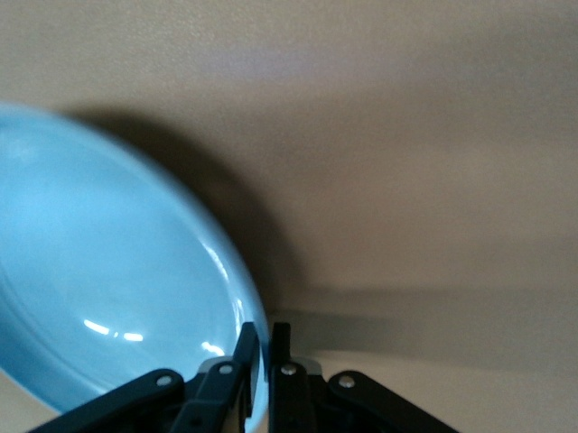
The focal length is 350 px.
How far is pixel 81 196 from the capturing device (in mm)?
159

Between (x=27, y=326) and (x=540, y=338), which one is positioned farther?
(x=27, y=326)

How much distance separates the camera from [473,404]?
0.156m

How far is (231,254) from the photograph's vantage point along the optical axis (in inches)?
5.48

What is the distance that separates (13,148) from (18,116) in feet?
0.062

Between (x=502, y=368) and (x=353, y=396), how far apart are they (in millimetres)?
81

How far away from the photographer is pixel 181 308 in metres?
0.176

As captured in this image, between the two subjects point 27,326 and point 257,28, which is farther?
point 27,326

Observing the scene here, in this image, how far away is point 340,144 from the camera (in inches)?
4.83

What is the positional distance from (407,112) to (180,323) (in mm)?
147

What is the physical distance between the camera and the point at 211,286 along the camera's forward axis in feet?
0.536

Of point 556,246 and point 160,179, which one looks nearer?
point 556,246

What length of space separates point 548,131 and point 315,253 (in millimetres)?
88

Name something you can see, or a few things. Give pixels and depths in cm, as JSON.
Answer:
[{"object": "blue plate", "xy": [100, 271], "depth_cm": 17.9}]

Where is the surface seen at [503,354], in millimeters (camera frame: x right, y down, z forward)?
(86, 56, 141)

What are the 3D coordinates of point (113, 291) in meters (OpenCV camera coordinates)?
(-0.094, 0.039, 0.184)

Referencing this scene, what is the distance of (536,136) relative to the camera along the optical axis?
0.344 feet

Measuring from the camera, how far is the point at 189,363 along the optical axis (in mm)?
192
